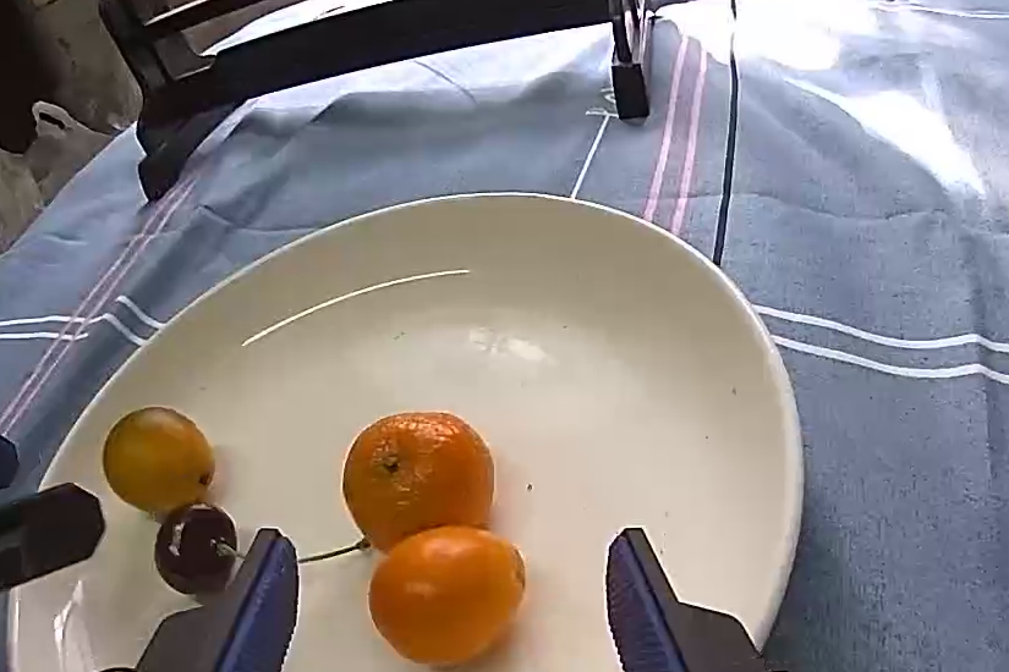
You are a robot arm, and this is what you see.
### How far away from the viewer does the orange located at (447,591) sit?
17.3 centimeters

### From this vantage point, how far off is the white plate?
23.3 centimeters

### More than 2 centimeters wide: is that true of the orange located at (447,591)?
yes

